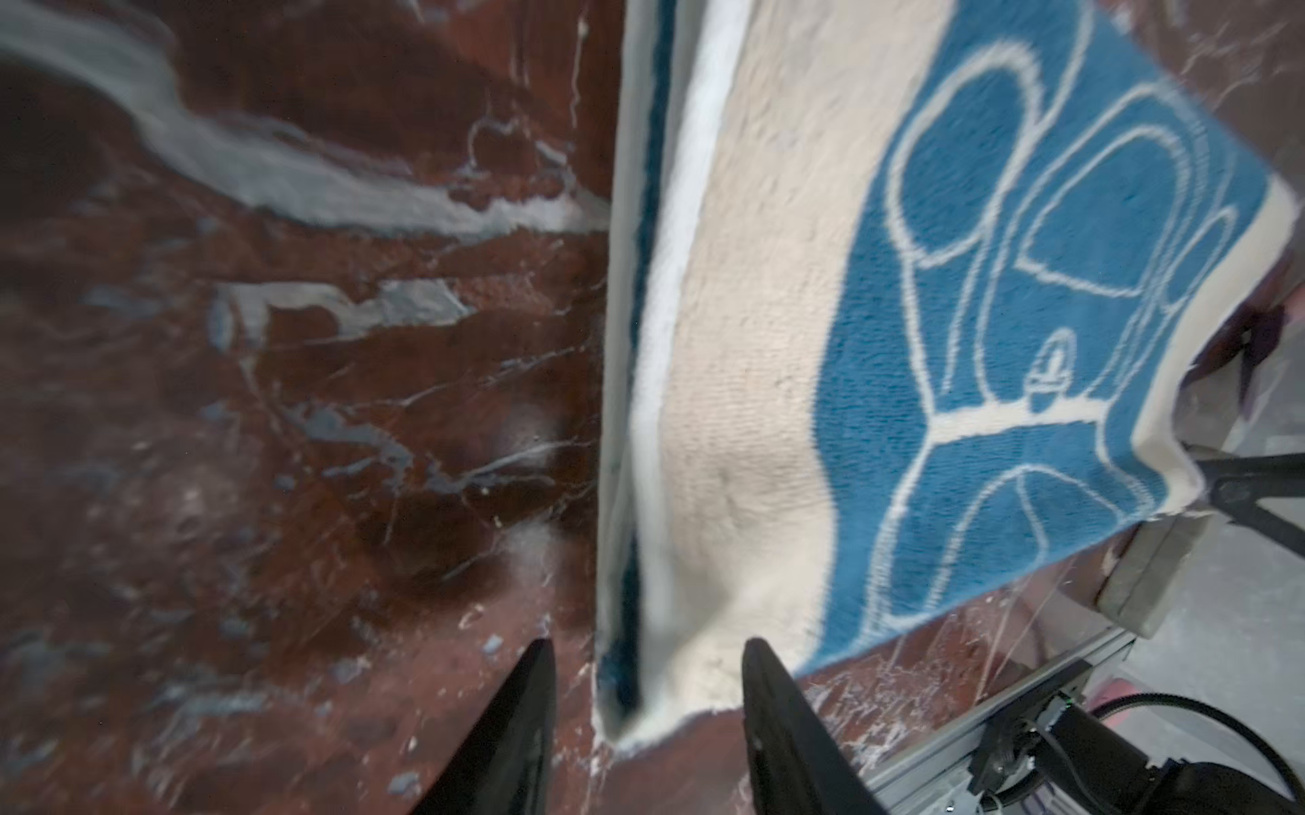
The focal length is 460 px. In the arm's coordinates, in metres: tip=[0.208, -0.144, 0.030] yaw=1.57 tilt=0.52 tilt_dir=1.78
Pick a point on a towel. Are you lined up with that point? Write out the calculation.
Towel: at (945, 233)
Spot straight below the gripper: (592, 585)
Gap right in the picture ≈ 0.087 m
Gap up in the picture ≈ 0.079 m
Picture right, in the arm's axes = (cos(yaw), sin(yaw)) = (cos(1.57), sin(1.57)) = (0.001, 1.000)
Picture up, in the arm's axes = (-sin(yaw), cos(yaw)) = (-1.000, 0.001)
Move = gap right · picture right + gap up · picture up = 0.087 · (0.001, 1.000) + 0.079 · (-1.000, 0.001) = (-0.079, 0.087) m
Target = tip + move = (0.208, -0.144) + (-0.079, 0.087) = (0.129, -0.057) m
Distance to move = √((-0.079)² + 0.087²) = 0.118 m
Lined up (within 0.02 m)? 0.118 ≥ 0.02, so no
